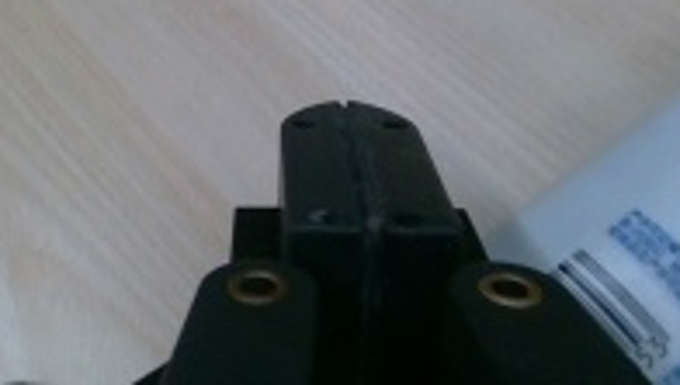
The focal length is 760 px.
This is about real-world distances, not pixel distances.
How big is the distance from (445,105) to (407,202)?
7.0 centimetres

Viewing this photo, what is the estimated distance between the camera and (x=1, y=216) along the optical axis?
0.15 metres

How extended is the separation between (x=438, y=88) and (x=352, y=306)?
7.9cm

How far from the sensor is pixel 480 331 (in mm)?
67

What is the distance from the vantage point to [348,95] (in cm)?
14.9

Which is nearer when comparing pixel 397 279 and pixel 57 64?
pixel 397 279

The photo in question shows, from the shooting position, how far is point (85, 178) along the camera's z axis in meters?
0.15

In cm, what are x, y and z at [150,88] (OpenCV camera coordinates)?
(-4.0, -2.2, 15.5)

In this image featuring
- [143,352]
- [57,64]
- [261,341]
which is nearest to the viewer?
[261,341]

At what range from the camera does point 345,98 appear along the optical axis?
14.9cm

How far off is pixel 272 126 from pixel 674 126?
72 millimetres

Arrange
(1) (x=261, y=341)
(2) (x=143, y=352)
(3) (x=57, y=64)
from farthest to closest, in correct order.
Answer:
(3) (x=57, y=64) → (2) (x=143, y=352) → (1) (x=261, y=341)

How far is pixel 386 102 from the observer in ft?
0.48

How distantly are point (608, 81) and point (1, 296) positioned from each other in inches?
4.77

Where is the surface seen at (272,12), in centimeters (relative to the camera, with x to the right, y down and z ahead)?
(-1.5, -3.9, 15.9)

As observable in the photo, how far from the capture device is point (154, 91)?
15.4 centimetres

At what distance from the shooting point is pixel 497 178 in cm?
13.9

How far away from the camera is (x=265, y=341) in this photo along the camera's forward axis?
0.209ft

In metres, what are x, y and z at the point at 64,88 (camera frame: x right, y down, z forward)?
(-0.060, -0.022, 0.157)

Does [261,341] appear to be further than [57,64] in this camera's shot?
No

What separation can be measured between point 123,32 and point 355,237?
106mm

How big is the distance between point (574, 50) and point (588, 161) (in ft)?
0.08
